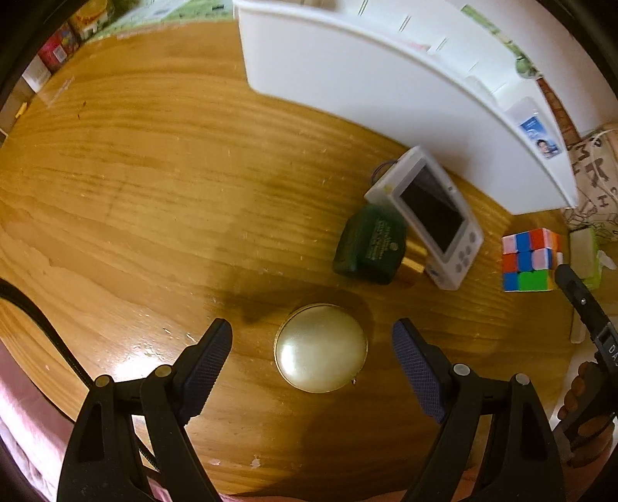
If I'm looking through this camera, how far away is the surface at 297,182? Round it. around 14 centimeters
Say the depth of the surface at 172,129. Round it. around 13 centimeters
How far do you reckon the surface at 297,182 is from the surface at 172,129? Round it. around 10 centimeters
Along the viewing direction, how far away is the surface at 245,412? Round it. around 12 centimeters
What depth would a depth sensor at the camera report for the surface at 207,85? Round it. around 14 centimeters
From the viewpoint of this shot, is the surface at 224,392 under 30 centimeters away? yes
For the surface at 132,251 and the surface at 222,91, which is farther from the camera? the surface at 222,91
